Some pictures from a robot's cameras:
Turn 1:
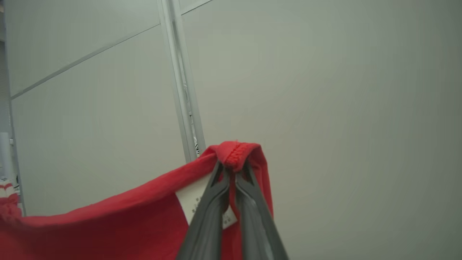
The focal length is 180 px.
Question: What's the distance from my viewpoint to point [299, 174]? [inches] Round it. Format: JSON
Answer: {"answer_in": 19}

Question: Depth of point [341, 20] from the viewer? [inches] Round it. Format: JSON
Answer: {"answer_in": 17}

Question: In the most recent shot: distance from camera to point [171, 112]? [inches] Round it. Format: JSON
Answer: {"answer_in": 23}

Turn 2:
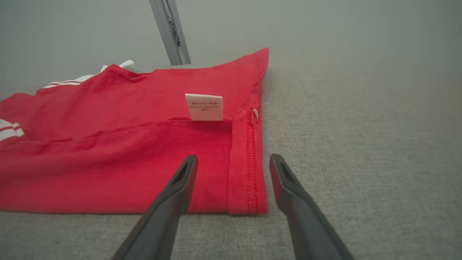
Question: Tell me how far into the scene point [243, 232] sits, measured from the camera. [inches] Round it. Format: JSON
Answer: {"answer_in": 4}

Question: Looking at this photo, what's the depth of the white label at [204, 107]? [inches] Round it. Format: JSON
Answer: {"answer_in": 5}

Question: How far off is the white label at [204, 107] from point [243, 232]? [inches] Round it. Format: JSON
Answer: {"answer_in": 3}

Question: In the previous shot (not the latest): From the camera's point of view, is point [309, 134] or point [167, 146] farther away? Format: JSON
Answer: {"answer": "point [167, 146]"}

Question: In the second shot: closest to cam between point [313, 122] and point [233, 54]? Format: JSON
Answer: {"answer": "point [313, 122]"}

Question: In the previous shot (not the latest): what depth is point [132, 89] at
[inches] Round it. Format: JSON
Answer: {"answer_in": 25}

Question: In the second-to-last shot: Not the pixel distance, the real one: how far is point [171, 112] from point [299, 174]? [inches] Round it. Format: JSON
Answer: {"answer_in": 17}

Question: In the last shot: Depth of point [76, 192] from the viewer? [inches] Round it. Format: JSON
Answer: {"answer_in": 5}

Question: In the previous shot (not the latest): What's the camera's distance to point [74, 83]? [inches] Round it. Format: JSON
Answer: {"answer_in": 28}

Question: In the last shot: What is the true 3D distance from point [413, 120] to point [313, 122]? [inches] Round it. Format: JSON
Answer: {"answer_in": 4}

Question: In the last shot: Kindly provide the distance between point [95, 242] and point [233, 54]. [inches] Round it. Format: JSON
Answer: {"answer_in": 24}

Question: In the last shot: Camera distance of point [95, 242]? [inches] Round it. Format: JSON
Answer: {"answer_in": 4}

